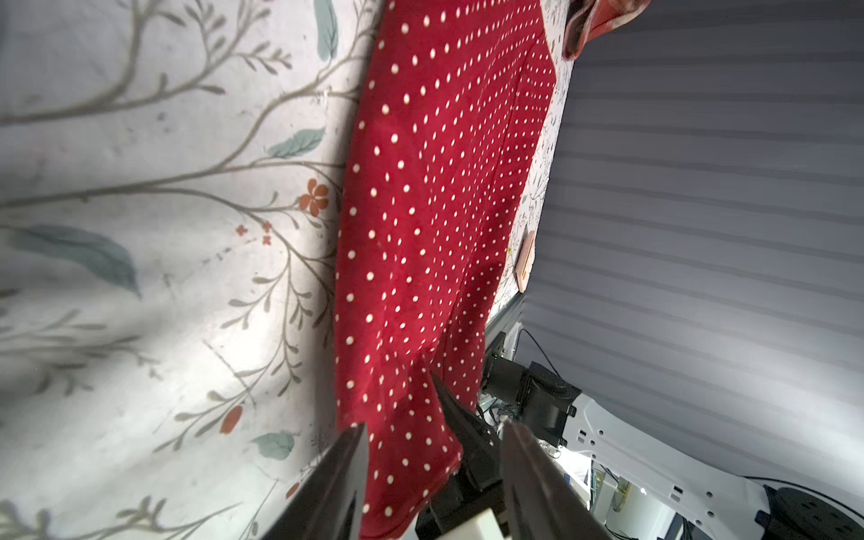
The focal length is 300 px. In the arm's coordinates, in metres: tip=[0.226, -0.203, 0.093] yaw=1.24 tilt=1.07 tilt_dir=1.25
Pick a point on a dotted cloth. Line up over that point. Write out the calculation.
Dotted cloth: at (460, 83)
Where the gripper would land: (268, 353)
Offset right in the image ≈ 0.146 m
Offset up in the image ≈ 0.101 m
Image right, in the arm's axes = (cos(yaw), sin(yaw)) = (cos(1.24), sin(1.24)) = (0.325, 0.946)
Image up, in the arm's axes = (-sin(yaw), cos(yaw)) = (-0.946, 0.325)
Move = offset right × image right + offset up × image up = 0.146 × (0.325, 0.946) + 0.101 × (-0.946, 0.325) = (-0.048, 0.171) m
New position = tip + move = (0.226, -0.203) + (-0.048, 0.171) = (0.178, -0.032) m
Length of the move = √((-0.048)² + 0.171²) = 0.178 m
Lined up to begin with (within 0.02 m)? 0.178 ≥ 0.02, so no
